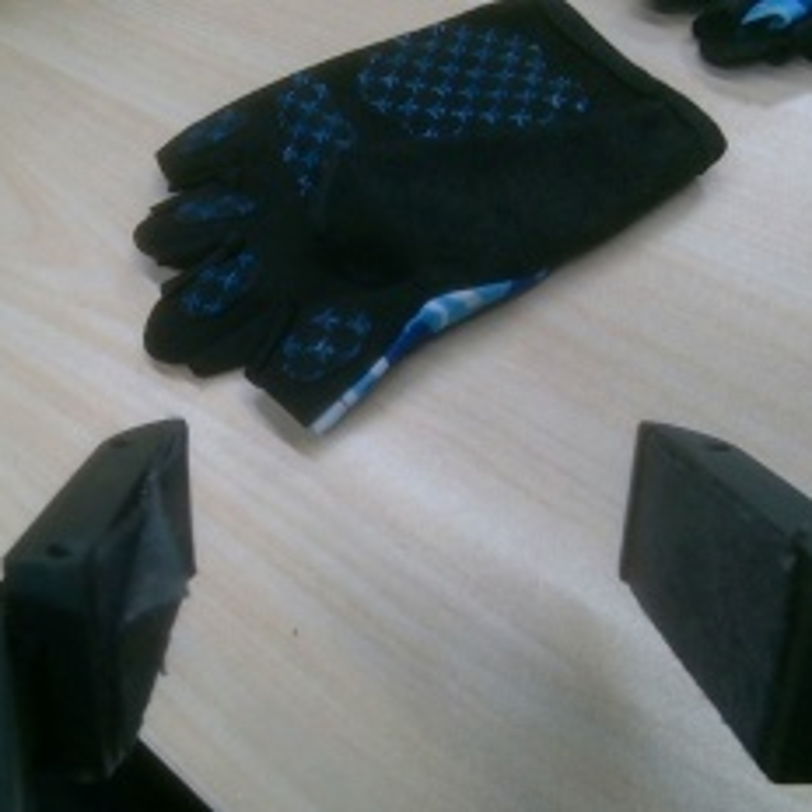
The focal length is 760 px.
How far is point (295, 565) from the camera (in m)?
0.135
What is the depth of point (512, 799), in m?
0.112
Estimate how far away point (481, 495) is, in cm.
13.8
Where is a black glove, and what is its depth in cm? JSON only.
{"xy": [421, 194], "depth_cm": 16.6}
